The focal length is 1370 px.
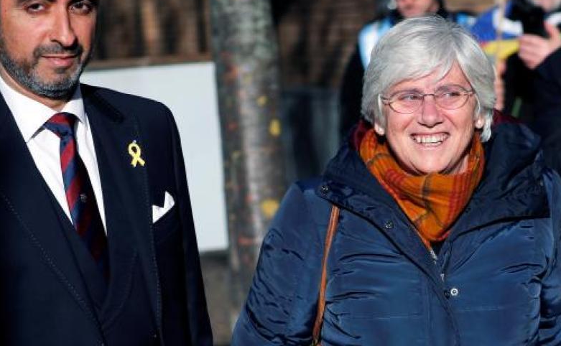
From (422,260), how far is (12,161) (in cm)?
98

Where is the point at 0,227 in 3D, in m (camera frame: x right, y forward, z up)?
(-0.61, 3.00, -0.12)

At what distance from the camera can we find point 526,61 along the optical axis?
510 cm

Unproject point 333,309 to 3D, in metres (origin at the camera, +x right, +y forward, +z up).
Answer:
(0.13, 3.33, -0.33)

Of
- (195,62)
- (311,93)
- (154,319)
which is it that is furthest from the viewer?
(311,93)

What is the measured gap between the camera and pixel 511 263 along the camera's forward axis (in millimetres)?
3298

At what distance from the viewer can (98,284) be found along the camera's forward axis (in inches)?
121

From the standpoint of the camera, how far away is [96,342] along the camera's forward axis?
3.03 meters

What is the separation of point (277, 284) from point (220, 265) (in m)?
6.88

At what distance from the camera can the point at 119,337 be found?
3.09 metres

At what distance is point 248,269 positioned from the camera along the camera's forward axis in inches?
293

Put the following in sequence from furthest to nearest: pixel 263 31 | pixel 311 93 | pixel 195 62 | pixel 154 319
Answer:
pixel 311 93 > pixel 195 62 > pixel 263 31 > pixel 154 319

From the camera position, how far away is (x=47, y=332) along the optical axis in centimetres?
300

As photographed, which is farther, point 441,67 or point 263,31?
point 263,31

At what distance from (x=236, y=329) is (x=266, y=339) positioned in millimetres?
130

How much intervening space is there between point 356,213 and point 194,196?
229 inches

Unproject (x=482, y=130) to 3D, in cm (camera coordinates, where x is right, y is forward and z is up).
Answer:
(52, 349, 11)

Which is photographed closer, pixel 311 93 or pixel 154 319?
pixel 154 319

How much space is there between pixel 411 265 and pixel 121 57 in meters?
21.5

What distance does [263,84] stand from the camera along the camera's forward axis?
7.13 m

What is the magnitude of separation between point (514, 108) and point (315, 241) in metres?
2.21

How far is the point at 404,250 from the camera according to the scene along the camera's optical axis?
3234mm
